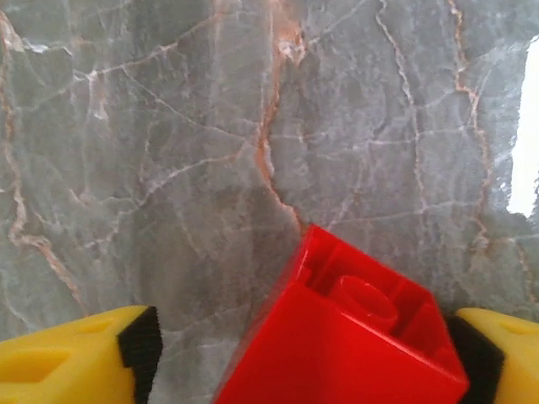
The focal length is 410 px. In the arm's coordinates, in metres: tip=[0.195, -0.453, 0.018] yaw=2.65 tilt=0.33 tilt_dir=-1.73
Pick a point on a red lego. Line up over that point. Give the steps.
Red lego: pixel (350, 345)
Spot straight below the gripper: (303, 325)
Gap right in the picture: about 0.012 m
Gap up in the picture: about 0.012 m, ignoring height (the point only appears below the landing spot because of the viewpoint)
Picture right, in the arm's axes = (cos(yaw), sin(yaw)) = (cos(2.65), sin(2.65)) = (-0.882, 0.472)
Picture up, in the arm's axes = (-sin(yaw), cos(yaw)) = (-0.472, -0.882)
Move = gap right * picture right + gap up * picture up = 0.012 * (-0.882, 0.472) + 0.012 * (-0.472, -0.882) = (-0.016, -0.005) m
New position = tip + move = (0.195, -0.453) + (-0.016, -0.005) = (0.179, -0.458) m
Length of the move = sqrt((-0.016)^2 + (-0.005)^2) = 0.017 m
Lined up before moving (within 0.02 m)? 0.017 < 0.02, so yes
